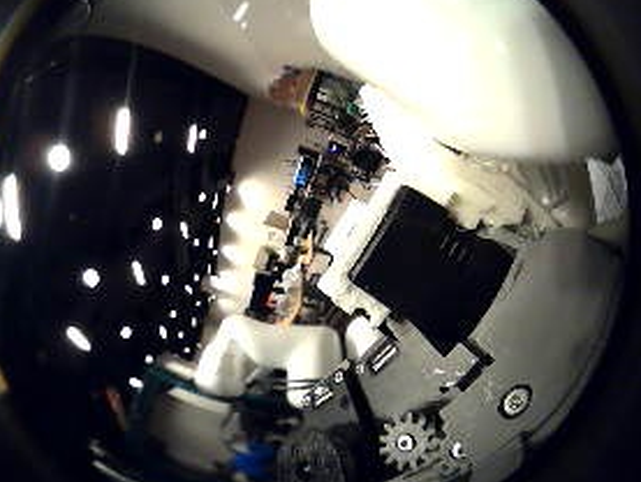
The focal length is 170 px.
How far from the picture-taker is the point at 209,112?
3325 mm

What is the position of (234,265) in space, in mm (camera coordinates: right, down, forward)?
(-3652, 1099, 7039)

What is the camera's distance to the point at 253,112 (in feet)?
15.537

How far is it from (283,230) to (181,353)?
21.478 ft

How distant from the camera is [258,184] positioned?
5.731 meters

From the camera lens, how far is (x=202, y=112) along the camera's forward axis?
308.5 centimetres

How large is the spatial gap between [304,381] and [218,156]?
613.9 centimetres

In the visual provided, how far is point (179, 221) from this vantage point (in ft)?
12.694

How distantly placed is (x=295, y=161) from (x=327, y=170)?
1564mm

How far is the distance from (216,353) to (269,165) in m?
6.066

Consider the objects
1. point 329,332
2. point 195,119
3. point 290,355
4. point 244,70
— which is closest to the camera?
point 290,355

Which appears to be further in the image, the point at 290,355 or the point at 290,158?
the point at 290,158

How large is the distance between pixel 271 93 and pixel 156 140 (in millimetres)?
2383

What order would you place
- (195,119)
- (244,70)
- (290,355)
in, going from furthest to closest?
(195,119) > (244,70) > (290,355)

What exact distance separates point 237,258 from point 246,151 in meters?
4.263

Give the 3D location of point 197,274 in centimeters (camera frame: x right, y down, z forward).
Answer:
(-448.1, 132.9, 556.9)

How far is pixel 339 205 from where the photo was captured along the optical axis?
4225mm

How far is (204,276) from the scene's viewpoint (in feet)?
21.723

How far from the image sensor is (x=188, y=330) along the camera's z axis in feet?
18.279

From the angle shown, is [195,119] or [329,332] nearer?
[329,332]

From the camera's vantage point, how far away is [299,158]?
4.858m

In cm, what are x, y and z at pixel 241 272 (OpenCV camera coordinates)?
(-337.7, 140.3, 715.5)

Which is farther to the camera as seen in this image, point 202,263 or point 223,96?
point 202,263
